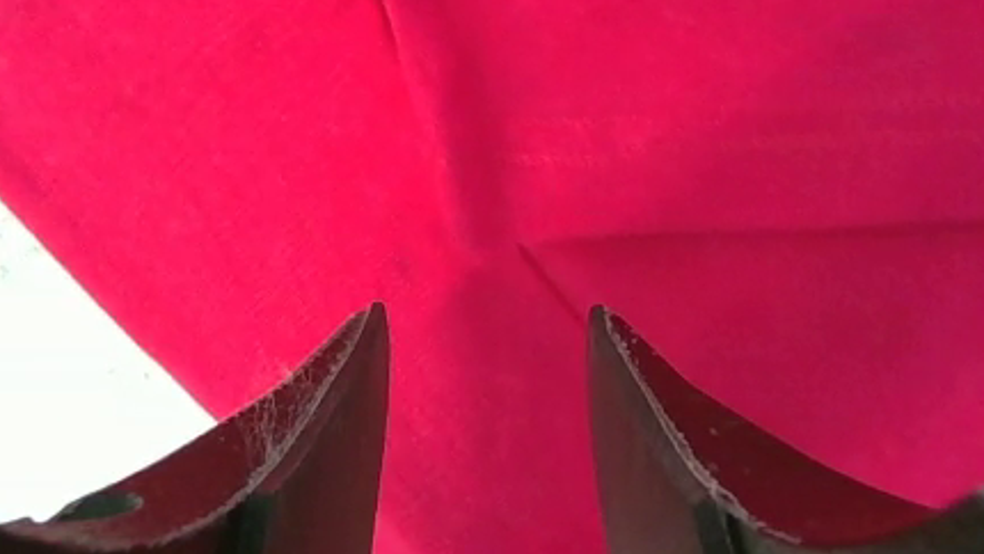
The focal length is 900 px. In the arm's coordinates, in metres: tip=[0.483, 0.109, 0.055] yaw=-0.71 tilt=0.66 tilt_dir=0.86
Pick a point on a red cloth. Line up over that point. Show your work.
Red cloth: at (767, 10)
Where the gripper would land: (486, 283)
Gap right in the image ≈ 0.054 m
Gap up in the image ≈ 0.054 m
Image right, in the arm's axes = (cos(yaw), sin(yaw)) = (cos(-0.71), sin(-0.71)) = (0.758, -0.652)
Image up, in the arm's axes = (-sin(yaw), cos(yaw)) = (0.652, 0.758)
Move = gap right × image right + gap up × image up = 0.054 × (0.758, -0.652) + 0.054 × (0.652, 0.758) = (0.076, 0.006) m
Goal = tip + move = (0.483, 0.109) + (0.076, 0.006) = (0.559, 0.115) m
Length of the move = √(0.076² + 0.006²) = 0.076 m
Lined up to begin with (within 0.02 m)? 0.076 ≥ 0.02, so no
